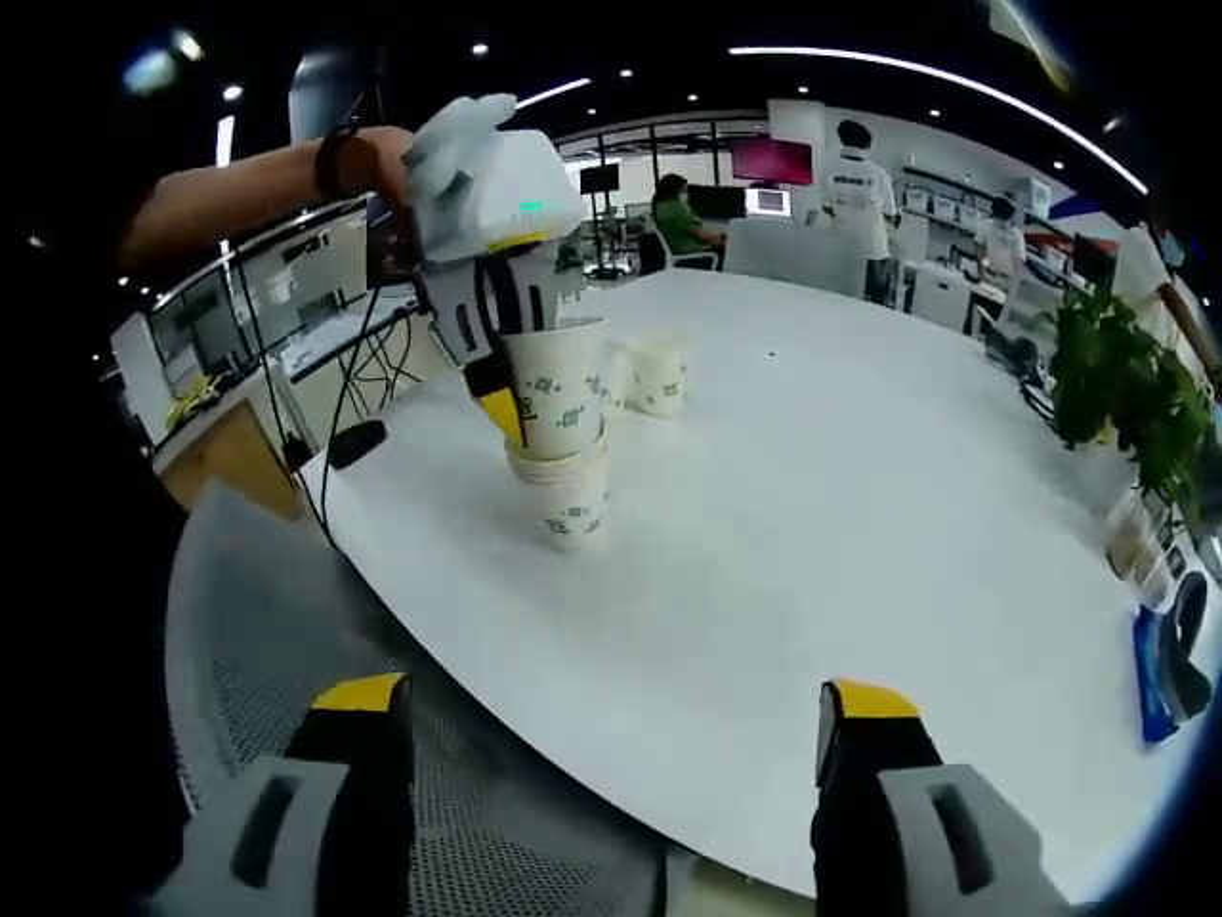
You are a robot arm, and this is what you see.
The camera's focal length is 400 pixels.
Can I get the width of the paper cup at 558,363? Spell it out.
five centimetres

Looking at this photo, what's the depth of the paper cup at 558,363? Spell it out.
twenty-two centimetres

